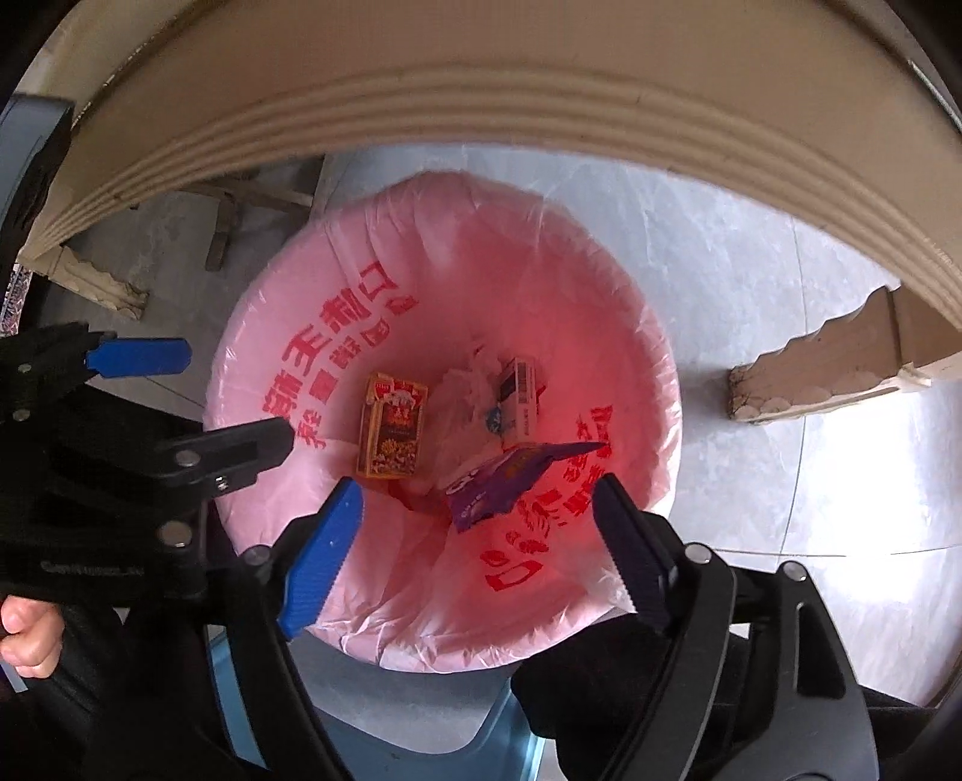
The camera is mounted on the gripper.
Question: Estimate the physical length of the object at column 391, row 433 from the picture. In meters, please. No need to be exact. Just the number.
Answer: 0.09

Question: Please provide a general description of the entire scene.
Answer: The view looks down into a round bin lined with a pink plastic bag bearing red printed characters, which holds a yellow and red box, a purple wrapper and a small whitish box. Black gripper jaws with blue pads extend into the view from the left and the bottom. Carved beige furniture and a grey tiled floor surround the bin.

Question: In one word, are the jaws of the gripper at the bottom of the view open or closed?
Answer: Open

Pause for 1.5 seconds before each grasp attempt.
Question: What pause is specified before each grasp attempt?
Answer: 1.5 seconds

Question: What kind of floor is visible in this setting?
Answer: The floor is covered with grey tiles.

